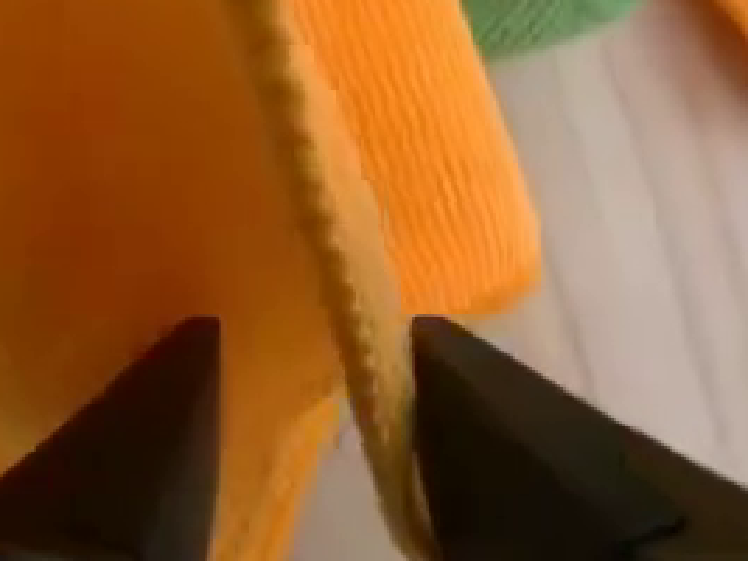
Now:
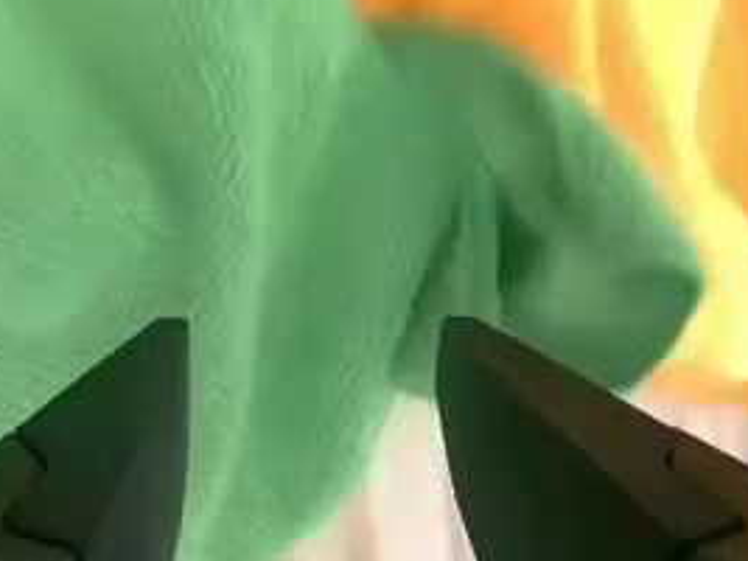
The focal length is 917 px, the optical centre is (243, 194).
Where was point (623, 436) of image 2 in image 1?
on the gripper
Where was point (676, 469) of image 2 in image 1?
on the gripper
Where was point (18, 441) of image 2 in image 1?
on the gripper
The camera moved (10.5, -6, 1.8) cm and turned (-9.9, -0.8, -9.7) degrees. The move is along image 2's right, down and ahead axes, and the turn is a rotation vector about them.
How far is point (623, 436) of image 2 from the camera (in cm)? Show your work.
Same point in image 1: it moves with the camera, so can't triangulate
Depth by eye ≈ 7.5 cm
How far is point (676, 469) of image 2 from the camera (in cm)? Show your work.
Same point in image 1: it moves with the camera, so can't triangulate
Depth by eye ≈ 6.9 cm
